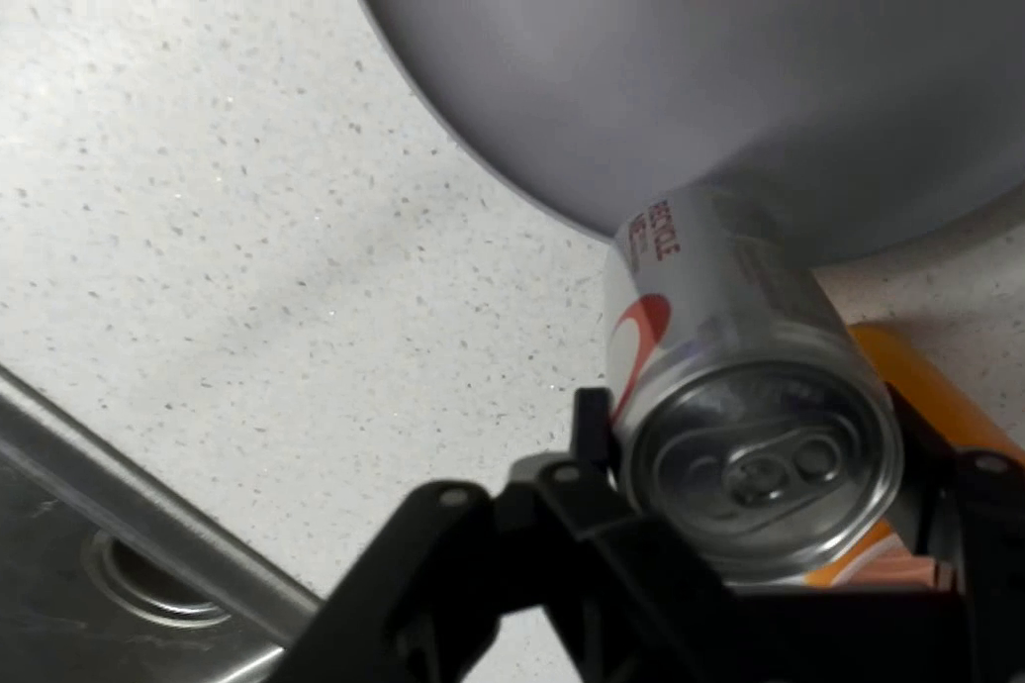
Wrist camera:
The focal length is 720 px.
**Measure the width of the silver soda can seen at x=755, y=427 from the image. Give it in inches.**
~2.1 in

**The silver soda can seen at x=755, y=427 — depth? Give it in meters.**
~0.139 m

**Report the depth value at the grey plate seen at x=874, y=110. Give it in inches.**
~9.4 in

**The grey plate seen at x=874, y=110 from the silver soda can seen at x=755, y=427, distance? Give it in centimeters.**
~14.8 cm

